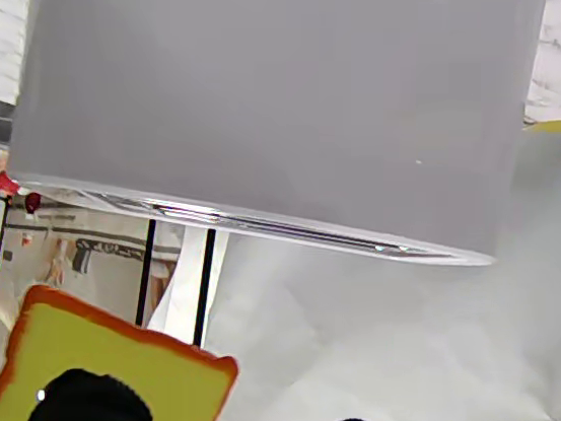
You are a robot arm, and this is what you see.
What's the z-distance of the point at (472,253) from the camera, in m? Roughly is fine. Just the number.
0.24

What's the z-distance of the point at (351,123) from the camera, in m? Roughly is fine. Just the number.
0.22

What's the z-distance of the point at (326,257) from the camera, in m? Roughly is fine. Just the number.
0.99

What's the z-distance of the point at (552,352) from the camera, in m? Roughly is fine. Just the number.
0.75

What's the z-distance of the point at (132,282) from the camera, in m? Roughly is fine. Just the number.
1.73

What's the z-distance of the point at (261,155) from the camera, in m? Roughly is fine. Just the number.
0.22

